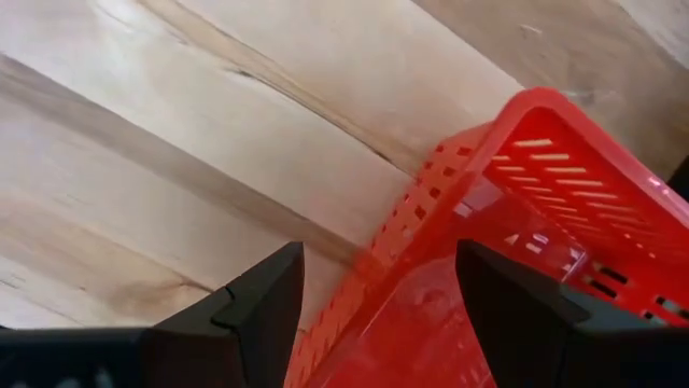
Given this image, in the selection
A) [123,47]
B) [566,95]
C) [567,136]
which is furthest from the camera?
[566,95]

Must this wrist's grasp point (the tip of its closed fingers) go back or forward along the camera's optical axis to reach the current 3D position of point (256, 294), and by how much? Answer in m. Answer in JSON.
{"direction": "back", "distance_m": 0.040}

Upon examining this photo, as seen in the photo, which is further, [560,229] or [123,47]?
[560,229]

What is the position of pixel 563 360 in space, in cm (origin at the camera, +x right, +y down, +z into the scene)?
(3.7, 2.9, 6.1)

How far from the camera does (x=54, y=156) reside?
122mm

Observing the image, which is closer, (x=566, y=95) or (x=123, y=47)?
(x=123, y=47)

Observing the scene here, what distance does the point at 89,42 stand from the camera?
11.4 centimetres

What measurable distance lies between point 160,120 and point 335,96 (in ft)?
0.205

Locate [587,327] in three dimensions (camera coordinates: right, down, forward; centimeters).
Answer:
(3.9, 2.2, 5.8)

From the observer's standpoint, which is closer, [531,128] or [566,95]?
[531,128]

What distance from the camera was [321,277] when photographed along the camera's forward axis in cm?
14.6

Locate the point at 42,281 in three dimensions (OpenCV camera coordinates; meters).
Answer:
(-0.117, 0.033, 0.132)

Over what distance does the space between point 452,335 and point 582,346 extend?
110 millimetres

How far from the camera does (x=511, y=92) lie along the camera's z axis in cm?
13.8

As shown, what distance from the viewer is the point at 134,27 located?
0.115m

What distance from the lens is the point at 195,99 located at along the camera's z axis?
0.123 m

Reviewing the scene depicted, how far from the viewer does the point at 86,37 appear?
0.373 ft

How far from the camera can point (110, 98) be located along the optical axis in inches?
4.70

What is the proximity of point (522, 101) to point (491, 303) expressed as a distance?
0.049 m

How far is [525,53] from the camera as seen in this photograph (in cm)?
13.4

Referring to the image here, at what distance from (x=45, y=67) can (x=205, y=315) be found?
112mm

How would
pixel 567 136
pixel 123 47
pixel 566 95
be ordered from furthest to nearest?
pixel 566 95 > pixel 123 47 > pixel 567 136

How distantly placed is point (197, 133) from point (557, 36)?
5.54 inches

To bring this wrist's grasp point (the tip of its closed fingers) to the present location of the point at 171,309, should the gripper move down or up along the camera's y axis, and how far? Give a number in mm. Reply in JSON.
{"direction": "down", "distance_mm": 28}

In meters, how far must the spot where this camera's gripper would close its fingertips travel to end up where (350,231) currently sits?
0.037

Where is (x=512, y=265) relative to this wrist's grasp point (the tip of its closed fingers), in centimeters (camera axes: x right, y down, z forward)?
(2.9, -0.1, -2.3)

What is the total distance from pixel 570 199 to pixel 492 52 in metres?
0.061
